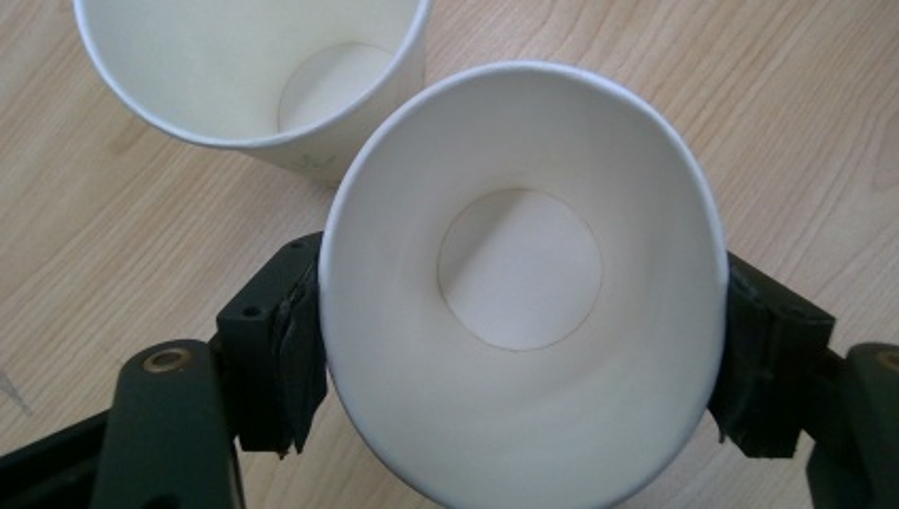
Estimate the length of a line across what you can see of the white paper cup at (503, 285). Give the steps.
Actual size: about 7.1 cm
Endpoints: (321, 285), (726, 285)
Size in the image = 726 - 321 = 405 px
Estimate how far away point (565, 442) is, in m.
0.088
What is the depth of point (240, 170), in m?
0.169
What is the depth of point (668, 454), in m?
0.074
